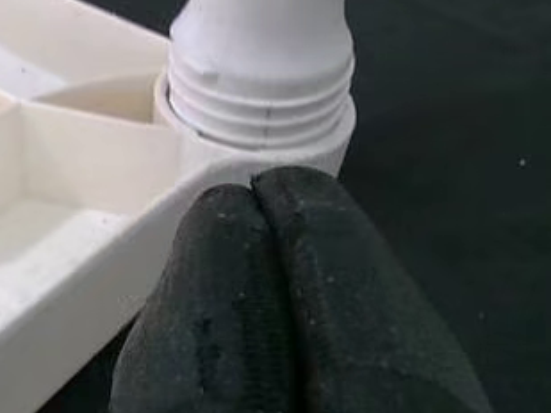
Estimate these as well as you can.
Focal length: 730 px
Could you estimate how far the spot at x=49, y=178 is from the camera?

20.4 centimetres

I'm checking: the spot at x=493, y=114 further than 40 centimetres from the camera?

no

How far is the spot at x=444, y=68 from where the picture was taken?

32.0 centimetres

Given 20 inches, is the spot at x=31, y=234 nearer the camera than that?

yes

